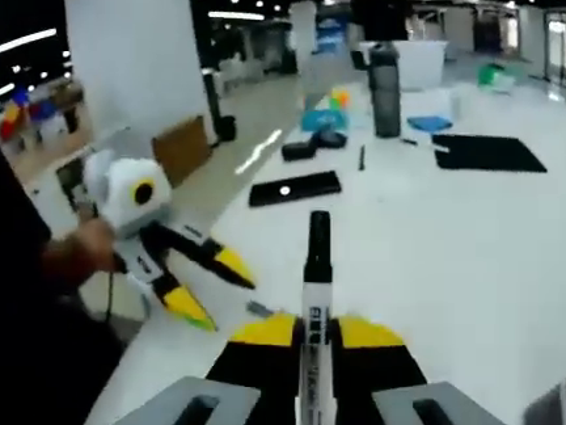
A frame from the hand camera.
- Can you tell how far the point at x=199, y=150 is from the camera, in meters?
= 2.711
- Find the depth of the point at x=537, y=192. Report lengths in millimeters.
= 330
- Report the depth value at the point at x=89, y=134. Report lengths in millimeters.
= 1686
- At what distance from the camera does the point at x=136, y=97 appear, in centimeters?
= 204.1
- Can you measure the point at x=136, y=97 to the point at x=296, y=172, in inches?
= 85.7
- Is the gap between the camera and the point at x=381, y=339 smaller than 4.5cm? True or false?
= false
